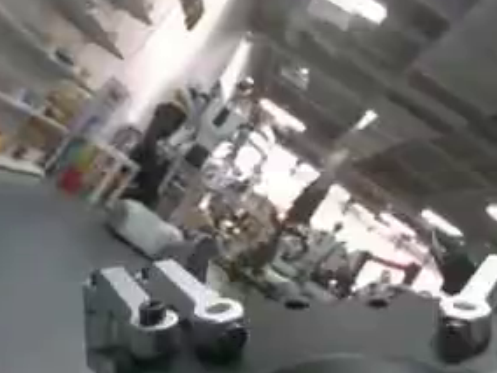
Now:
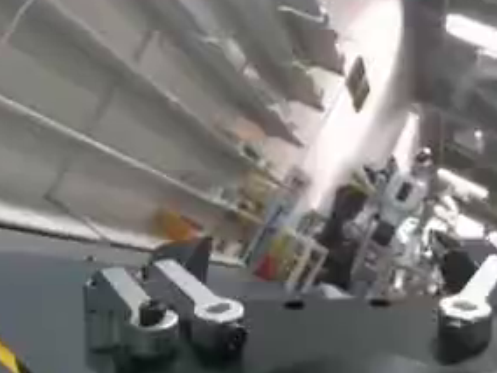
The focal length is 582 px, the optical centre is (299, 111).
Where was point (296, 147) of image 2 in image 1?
[116, 58]
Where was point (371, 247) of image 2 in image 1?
[183, 168]
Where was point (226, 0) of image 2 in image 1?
out of view
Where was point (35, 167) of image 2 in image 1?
out of view
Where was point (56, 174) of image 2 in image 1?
out of view
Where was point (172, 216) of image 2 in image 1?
out of view
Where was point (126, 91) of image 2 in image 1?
out of view
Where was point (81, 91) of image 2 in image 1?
out of view
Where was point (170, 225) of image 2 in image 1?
out of view
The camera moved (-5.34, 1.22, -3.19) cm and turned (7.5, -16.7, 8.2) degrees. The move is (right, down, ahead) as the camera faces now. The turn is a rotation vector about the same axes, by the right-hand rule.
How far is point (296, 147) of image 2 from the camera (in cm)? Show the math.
In image 1: (116, 58)
Lens distortion: small
Without the rotation = (116, 58) rotated by (-7.5, 16.7, -8.2) degrees = (291, 149)
Shift in x = 291 - 296 = -5 px, too small to triangulate
Depth by eye: about 487.0 cm
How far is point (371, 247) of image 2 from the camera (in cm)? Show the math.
In image 1: (183, 168)
Lens distortion: small
Without the rotation = (183, 168) rotated by (-7.5, 16.7, -8.2) degrees = (368, 249)
Shift in x = 368 - 371 = -3 px, too small to triangulate
Depth by eye: about 529.0 cm
